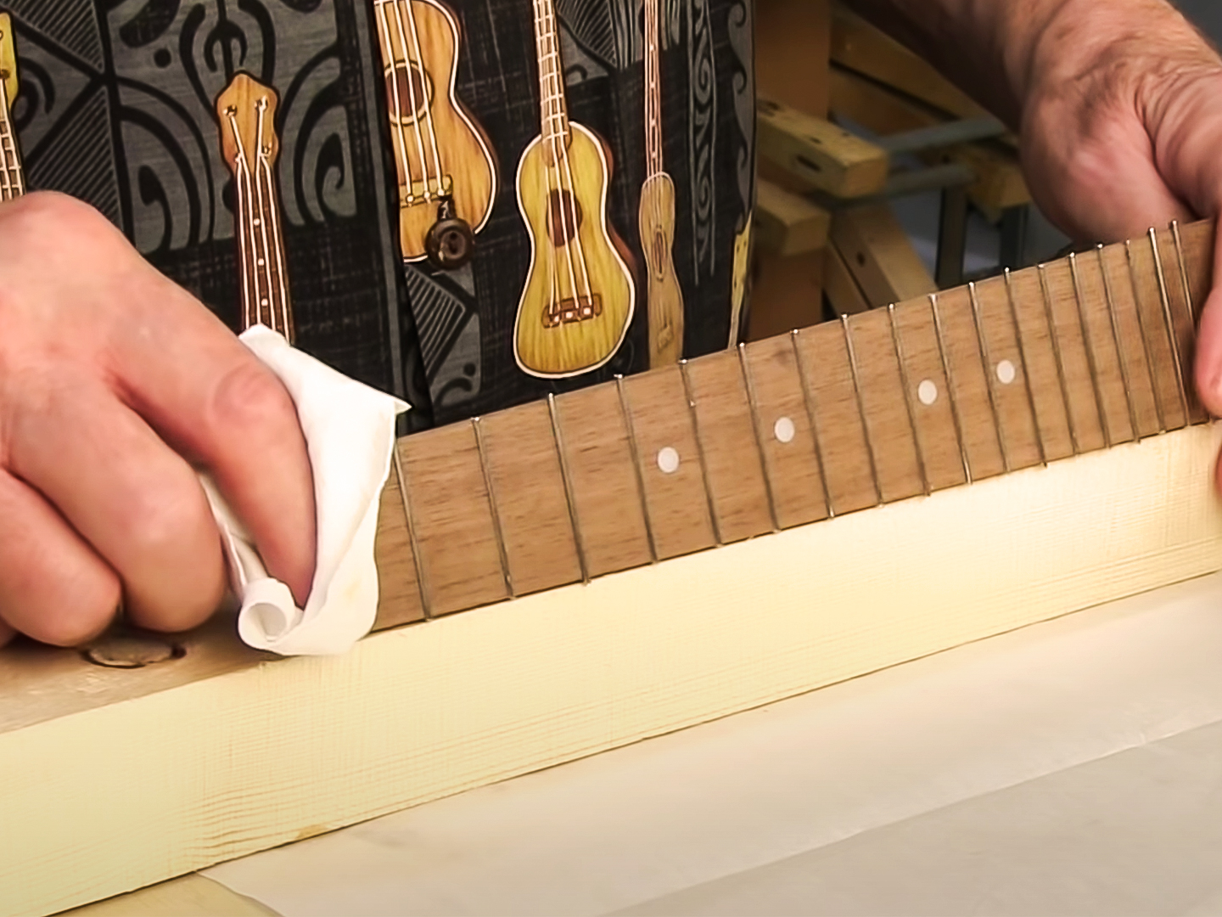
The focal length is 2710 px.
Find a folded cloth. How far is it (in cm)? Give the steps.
Location: (339, 511)
Edge pixels: (304, 655), (333, 371)
Size in pixels = sqrt((333 - 304)**2 + (655 - 371)**2) = 285 px
True size ~ 6.6 cm
Distance = focal length * true size / size in pixels = 2710 * 6.6 / 285 = 62.8 cm
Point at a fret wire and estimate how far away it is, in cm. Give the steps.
Location: (1170, 329)
Edge pixels: (1151, 227), (1190, 424)
Size in pixels = sqrt((1190 - 1151)**2 + (424 - 227)**2) = 201 px
True size ~ 5.7 cm
Distance = focal length * true size / size in pixels = 2710 * 5.7 / 201 = 76.9 cm
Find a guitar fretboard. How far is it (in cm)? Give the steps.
Location: (800, 426)
Edge pixels: (377, 550), (1198, 309)
Size in pixels = sqrt((1198 - 377)**2 + (550 - 309)**2) = 856 px
True size ~ 22.0 cm
Distance = focal length * true size / size in pixels = 2710 * 22.0 / 856 = 69.6 cm
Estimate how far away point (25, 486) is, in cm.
61.4
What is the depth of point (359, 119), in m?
0.844
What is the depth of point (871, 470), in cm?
70.8
